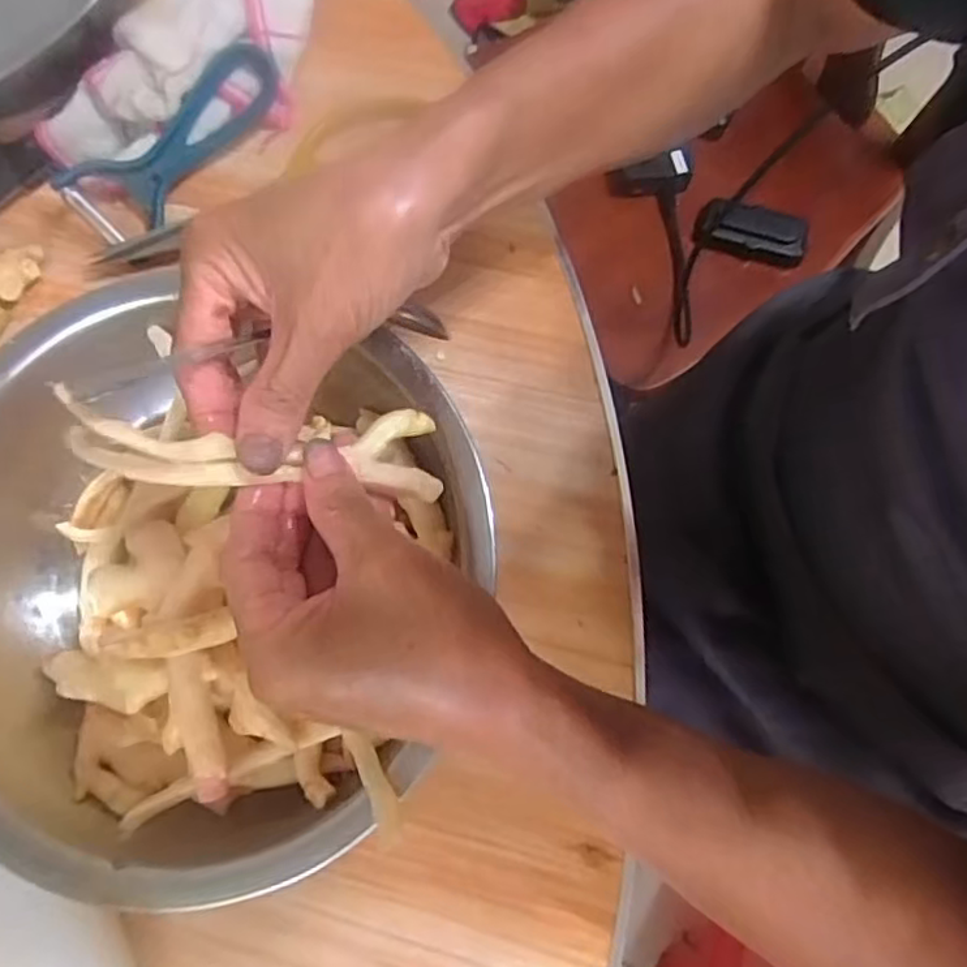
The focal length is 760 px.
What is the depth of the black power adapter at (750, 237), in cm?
75.8
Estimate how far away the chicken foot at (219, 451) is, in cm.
29.7
